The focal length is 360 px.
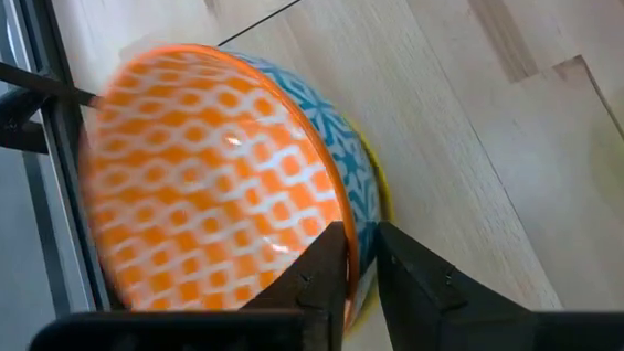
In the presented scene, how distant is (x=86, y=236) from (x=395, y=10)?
11.14 inches

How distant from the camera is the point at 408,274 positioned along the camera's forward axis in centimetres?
7.3

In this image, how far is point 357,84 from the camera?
20.4cm

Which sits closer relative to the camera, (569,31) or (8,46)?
(569,31)

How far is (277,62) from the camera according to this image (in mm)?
219

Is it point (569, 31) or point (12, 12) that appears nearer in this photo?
point (569, 31)

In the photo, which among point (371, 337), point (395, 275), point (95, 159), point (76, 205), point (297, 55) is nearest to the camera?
point (395, 275)

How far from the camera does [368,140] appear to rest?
20.0 centimetres

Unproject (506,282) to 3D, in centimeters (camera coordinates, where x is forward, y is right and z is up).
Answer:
(17.6, 9.9, -5.4)

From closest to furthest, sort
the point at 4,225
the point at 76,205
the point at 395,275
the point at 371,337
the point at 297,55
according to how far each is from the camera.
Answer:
the point at 395,275 → the point at 371,337 → the point at 297,55 → the point at 76,205 → the point at 4,225

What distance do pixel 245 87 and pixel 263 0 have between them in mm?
171

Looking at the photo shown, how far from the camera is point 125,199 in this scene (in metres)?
0.16

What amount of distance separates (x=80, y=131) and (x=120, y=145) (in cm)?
20.1

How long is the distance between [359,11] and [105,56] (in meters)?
0.23

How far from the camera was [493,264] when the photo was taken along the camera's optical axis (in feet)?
0.58

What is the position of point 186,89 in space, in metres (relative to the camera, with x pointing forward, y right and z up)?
(0.139, -0.048, 0.033)

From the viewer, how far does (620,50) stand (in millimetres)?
203

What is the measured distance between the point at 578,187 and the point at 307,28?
7.40 inches

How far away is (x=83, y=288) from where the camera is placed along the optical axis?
0.29 m

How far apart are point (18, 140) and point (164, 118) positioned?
25.9cm

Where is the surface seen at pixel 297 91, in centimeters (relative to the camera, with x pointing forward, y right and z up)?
(10.5, -0.4, 2.5)

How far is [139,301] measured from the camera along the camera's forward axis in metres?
0.15

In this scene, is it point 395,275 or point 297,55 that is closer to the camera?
point 395,275
